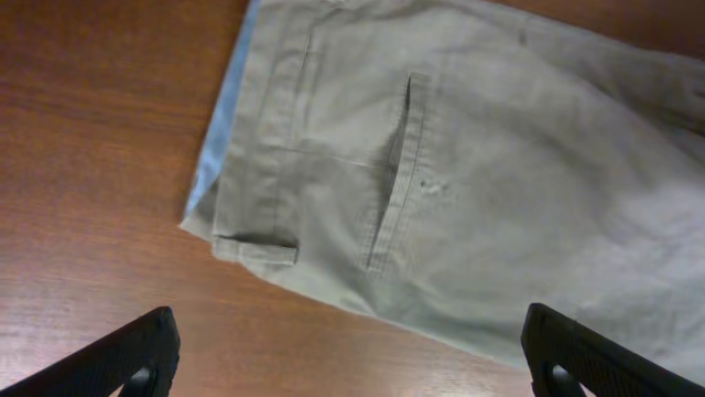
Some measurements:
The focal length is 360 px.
<question>Would the gripper still be short of the fabric at (458, 182) after advancing 400 mm in the direction it points? (yes/no)</question>
<answer>No.</answer>
<question>Does the fabric at (458, 182) appear on the left or right relative to the tool tip? Use a full sentence.</question>
<answer>In the photo, the fabric at (458, 182) is found to the right of the gripper.</answer>
